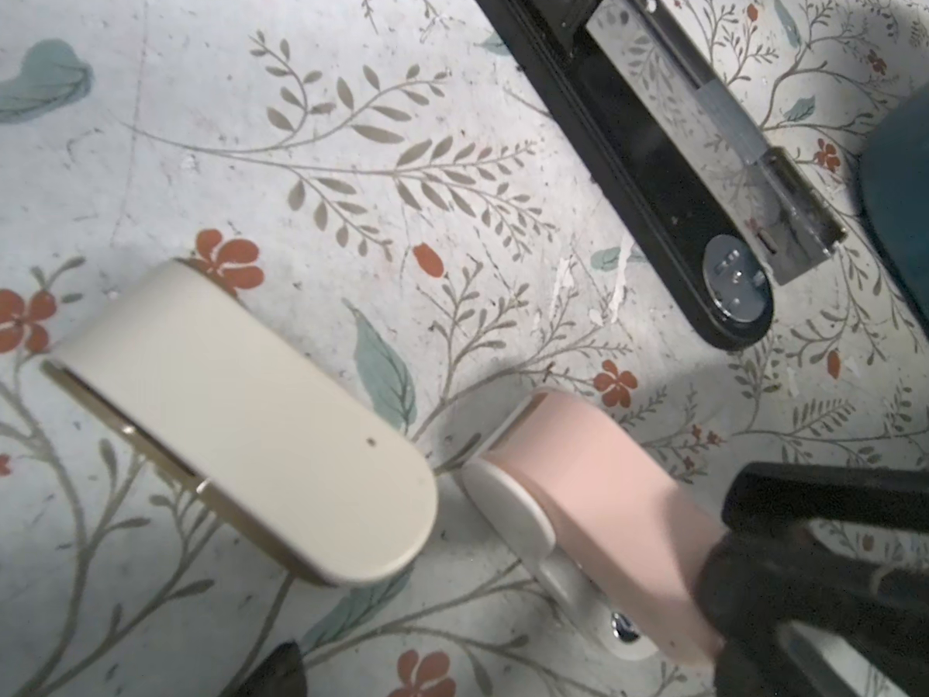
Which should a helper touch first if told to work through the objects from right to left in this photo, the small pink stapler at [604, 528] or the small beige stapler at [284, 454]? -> the small pink stapler
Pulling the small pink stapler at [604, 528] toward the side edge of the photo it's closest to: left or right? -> right
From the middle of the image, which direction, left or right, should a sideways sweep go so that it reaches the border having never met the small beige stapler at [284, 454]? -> right
